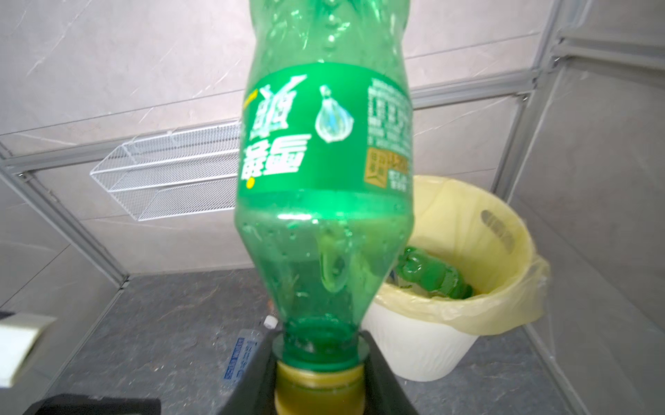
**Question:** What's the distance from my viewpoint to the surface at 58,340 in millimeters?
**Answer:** 655

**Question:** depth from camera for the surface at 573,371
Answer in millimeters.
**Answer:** 449

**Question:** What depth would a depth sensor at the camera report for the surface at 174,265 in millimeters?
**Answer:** 801

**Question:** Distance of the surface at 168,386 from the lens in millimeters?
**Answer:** 527

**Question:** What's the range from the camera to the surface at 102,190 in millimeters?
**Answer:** 639

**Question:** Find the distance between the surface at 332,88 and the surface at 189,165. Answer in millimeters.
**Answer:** 512

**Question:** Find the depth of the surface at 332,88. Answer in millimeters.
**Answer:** 67

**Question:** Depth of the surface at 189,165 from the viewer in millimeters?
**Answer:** 494

